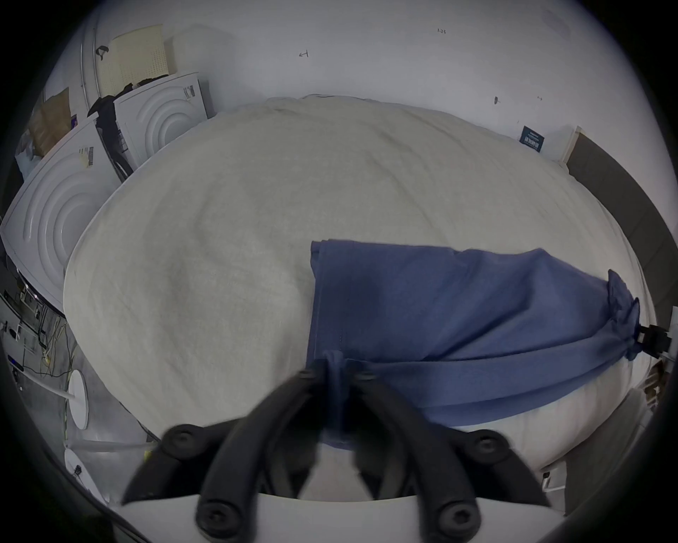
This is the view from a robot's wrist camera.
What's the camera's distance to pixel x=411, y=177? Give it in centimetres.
24.3 cm
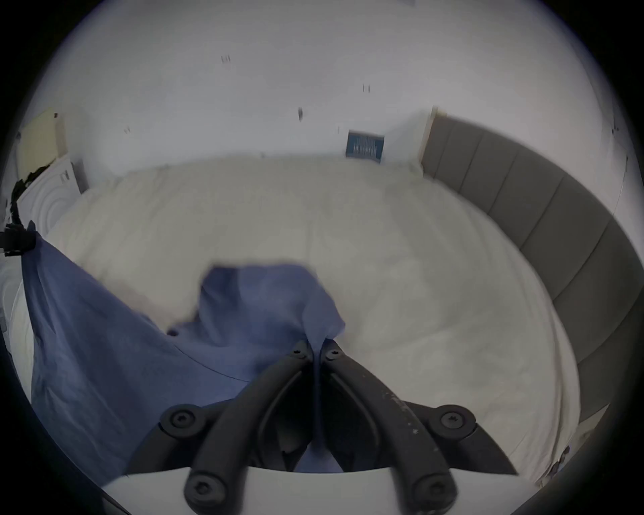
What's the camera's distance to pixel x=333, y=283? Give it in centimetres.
25.0 cm
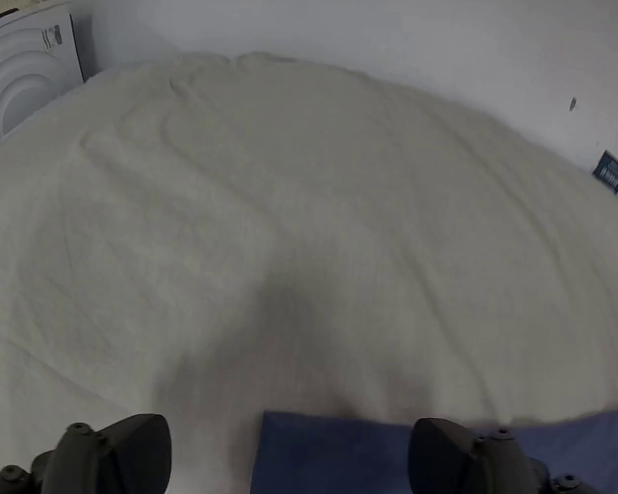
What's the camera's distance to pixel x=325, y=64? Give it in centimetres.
63.3 cm
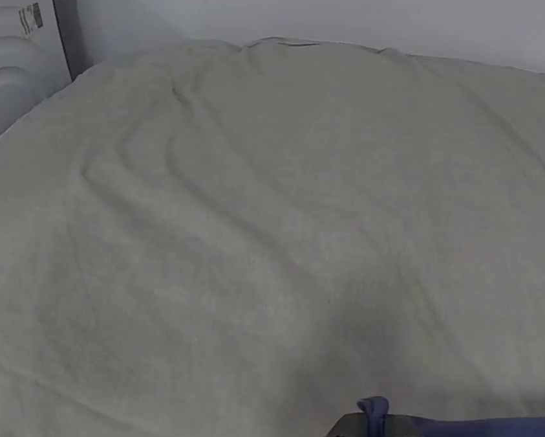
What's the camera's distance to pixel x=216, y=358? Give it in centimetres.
22.0 cm
